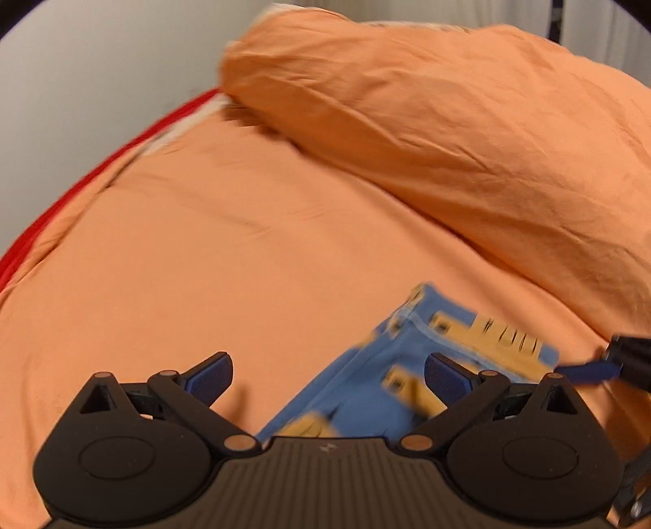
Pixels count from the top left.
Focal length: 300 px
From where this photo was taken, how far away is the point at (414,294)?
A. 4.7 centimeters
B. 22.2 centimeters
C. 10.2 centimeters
B
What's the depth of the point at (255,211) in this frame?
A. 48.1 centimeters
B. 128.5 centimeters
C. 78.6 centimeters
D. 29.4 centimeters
D
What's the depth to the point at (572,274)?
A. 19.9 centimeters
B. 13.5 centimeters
A
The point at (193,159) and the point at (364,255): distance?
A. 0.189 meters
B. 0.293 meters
B
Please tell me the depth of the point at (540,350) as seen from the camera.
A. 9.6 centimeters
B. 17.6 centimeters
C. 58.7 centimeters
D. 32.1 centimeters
B
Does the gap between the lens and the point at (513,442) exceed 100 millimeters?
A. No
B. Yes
A
